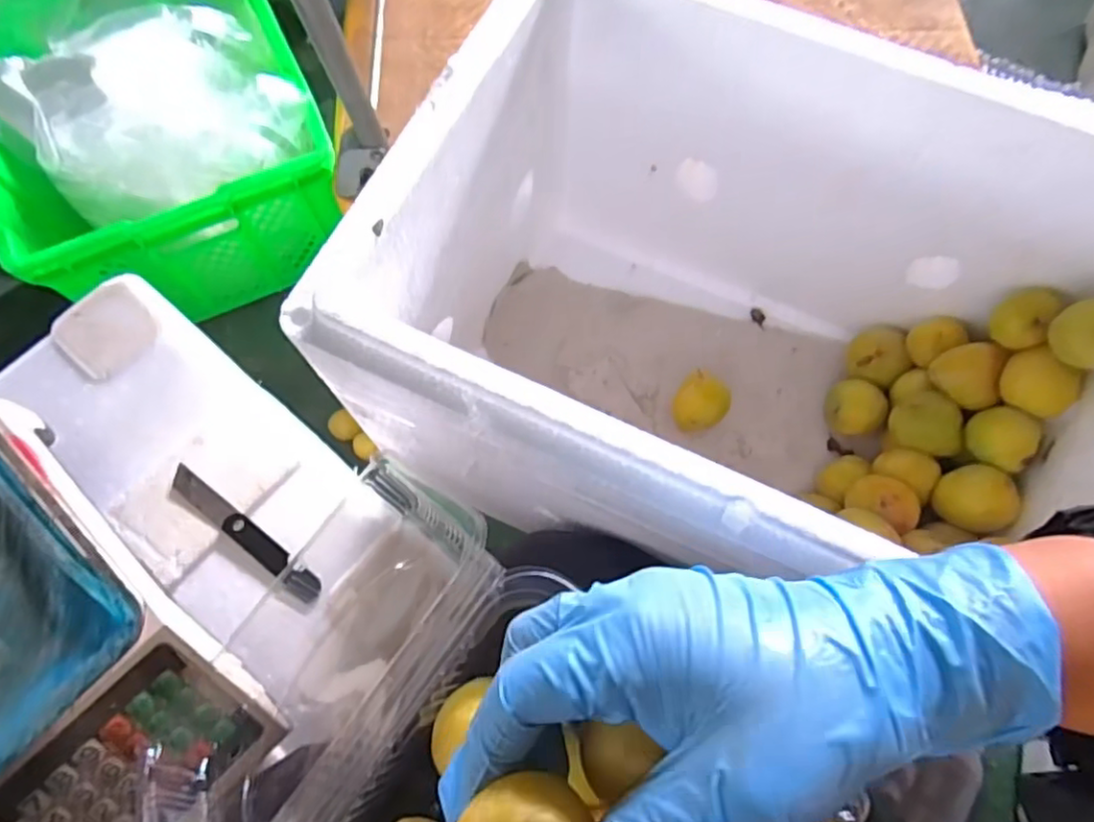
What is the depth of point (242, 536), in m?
0.493
